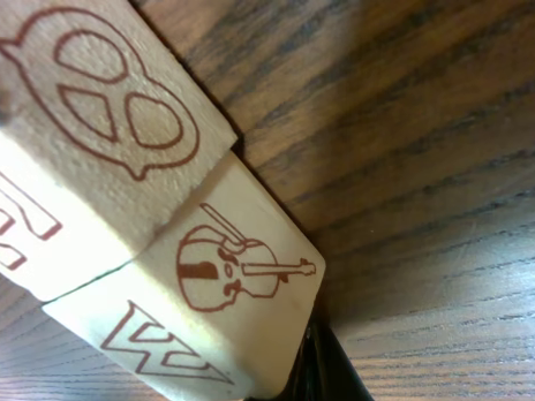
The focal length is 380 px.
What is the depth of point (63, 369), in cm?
17.2
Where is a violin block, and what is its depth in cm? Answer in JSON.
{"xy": [193, 316], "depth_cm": 5.2}
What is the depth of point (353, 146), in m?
0.062
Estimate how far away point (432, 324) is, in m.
0.083
